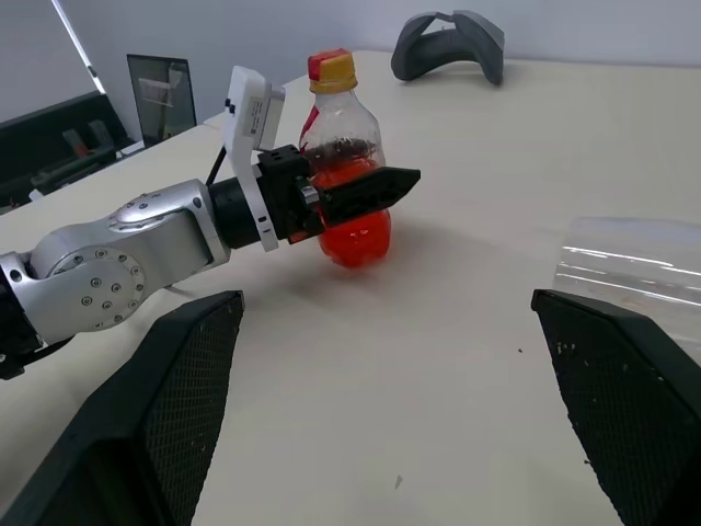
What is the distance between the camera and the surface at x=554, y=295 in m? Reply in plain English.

The distance between the camera and the surface at x=554, y=295 comes out to 0.096m.

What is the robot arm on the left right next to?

A plastic bottle

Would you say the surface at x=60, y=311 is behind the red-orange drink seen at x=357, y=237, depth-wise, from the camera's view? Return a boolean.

false

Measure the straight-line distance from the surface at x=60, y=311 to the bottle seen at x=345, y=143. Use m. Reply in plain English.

The direct distance between the surface at x=60, y=311 and the bottle seen at x=345, y=143 works out to 0.202m.

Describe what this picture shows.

A robot arm with a black gripper reaches across a pale table to a clear bottle of red-orange liquid, with a dark grey curved object behind it and two black gripper fingers in the foreground.

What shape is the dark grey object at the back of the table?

Curved, like an arch

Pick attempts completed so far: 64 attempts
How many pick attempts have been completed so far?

64 attempts have been completed so far.

